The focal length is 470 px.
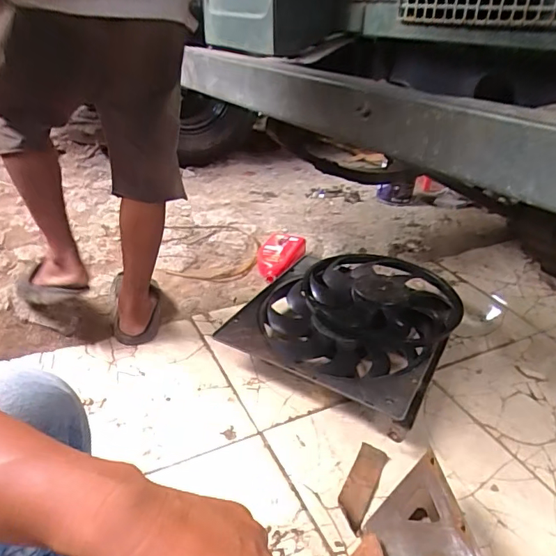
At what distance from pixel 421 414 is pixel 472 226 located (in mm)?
839

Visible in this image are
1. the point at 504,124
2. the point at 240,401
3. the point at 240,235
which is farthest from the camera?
the point at 240,235

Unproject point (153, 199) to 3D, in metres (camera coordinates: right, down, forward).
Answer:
(-0.237, -0.149, 0.894)

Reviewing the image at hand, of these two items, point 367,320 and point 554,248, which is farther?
point 367,320

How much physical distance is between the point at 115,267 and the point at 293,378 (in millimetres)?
601

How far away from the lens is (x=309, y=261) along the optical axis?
1.250 meters

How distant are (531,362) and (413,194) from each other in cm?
85.9

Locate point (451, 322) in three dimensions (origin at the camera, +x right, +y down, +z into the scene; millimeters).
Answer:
(376, 97, 1016)

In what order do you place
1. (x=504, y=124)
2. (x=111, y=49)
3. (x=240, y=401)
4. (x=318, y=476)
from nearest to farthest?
(x=504, y=124) < (x=111, y=49) < (x=318, y=476) < (x=240, y=401)

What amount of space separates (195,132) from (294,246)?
760 millimetres

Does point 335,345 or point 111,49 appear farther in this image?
point 335,345

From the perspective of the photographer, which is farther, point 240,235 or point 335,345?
point 240,235

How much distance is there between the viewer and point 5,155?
85.2 centimetres

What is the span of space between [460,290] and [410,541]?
0.781 m

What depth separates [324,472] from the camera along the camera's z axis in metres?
0.805

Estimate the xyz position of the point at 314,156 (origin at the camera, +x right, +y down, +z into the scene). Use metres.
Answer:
(0.091, -0.303, 1.172)

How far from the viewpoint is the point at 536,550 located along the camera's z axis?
702 millimetres

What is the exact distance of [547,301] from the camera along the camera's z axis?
123.1 cm

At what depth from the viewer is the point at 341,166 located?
49.74 inches

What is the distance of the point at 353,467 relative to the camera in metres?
0.803

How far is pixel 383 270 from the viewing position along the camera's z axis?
3.974 feet

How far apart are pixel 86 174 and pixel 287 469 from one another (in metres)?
1.392

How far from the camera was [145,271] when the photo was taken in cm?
99.4
